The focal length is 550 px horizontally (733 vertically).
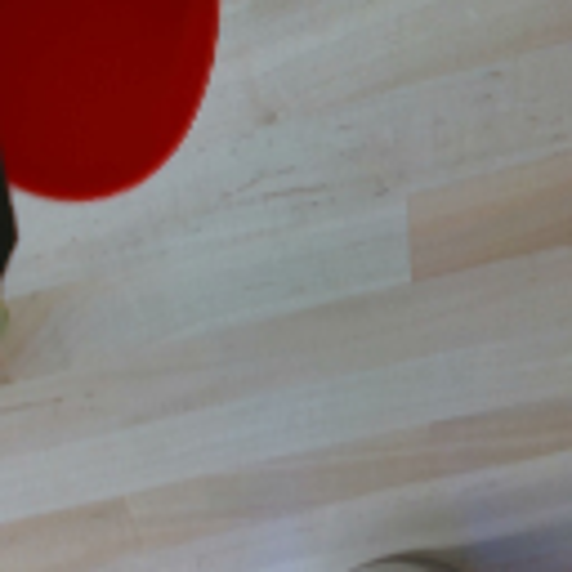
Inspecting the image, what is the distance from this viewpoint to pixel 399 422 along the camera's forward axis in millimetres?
290

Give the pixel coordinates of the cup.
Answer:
[100,91]

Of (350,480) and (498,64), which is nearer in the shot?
(498,64)

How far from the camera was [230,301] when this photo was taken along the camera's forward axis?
0.818 ft

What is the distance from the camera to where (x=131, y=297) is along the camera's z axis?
0.246 meters

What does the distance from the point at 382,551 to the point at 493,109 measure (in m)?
0.217

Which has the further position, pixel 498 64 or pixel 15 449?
pixel 15 449

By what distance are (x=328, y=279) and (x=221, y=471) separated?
110 millimetres

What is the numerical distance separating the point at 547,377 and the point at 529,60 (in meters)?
0.129

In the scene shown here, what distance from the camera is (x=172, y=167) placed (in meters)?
0.219

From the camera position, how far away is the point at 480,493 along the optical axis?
321mm

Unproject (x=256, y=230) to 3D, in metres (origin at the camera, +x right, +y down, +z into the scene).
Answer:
(-0.013, -0.017, 0.233)

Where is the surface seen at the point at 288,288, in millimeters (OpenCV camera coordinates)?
(1, 1, 247)

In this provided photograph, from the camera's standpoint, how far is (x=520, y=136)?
21.8 centimetres

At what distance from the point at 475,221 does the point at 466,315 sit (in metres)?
0.039

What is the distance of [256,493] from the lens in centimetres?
31.2

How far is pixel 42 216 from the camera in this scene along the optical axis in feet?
0.739
